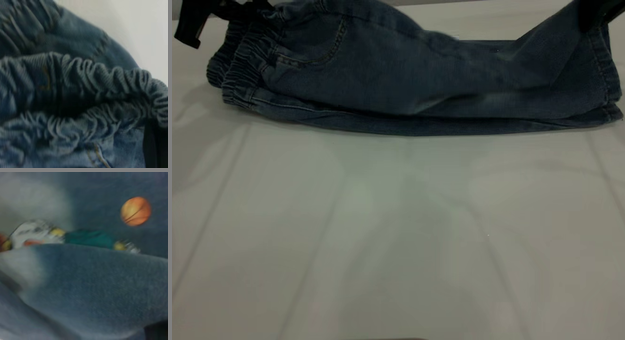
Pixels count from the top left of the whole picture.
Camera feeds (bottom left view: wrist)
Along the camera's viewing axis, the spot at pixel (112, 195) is 22.4 centimeters out.
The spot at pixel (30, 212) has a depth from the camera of 23.2 centimeters.
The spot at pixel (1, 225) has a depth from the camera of 23.5 centimeters.
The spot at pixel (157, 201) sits 22.0 centimeters from the camera.
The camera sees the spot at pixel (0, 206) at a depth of 23.4 centimeters.
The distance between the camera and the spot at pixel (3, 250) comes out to 23.5 centimeters.
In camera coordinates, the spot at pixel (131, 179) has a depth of 22.3 centimeters.
